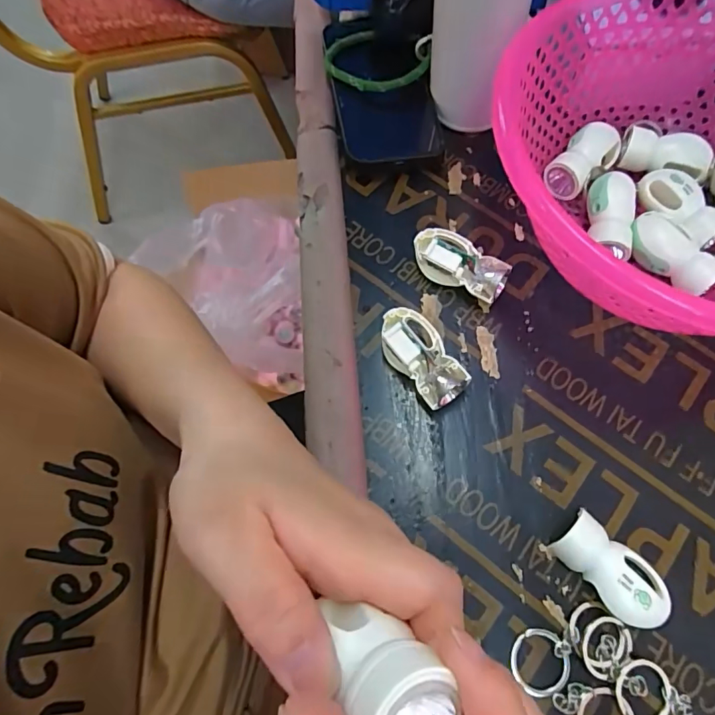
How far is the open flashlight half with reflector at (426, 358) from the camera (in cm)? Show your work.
Opposite edges: (384, 313), (459, 395)
Physical size: about 6.9 cm
Size in the image = sqrt((459 - 384)^2 + (395 - 313)^2) = 111 px
Focal length: about 470 px
Distance = focal length * physical size / size in the image = 470 * 6.9 / 111 = 29.2 cm
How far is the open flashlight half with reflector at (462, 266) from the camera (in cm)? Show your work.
Opposite edges: (413, 242), (506, 281)
Physical size: about 6.9 cm
Size in the image = sqrt((506 - 413)^2 + (281 - 242)^2) = 101 px
Distance = focal length * physical size / size in the image = 470 * 6.9 / 101 = 32.1 cm
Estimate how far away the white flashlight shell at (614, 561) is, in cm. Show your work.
Opposite edges: (567, 530), (665, 623)
Physical size: about 7.2 cm
Size in the image = sqrt((665 - 567)^2 + (623 - 530)^2) = 135 px
Distance = focal length * physical size / size in the image = 470 * 7.2 / 135 = 25.1 cm
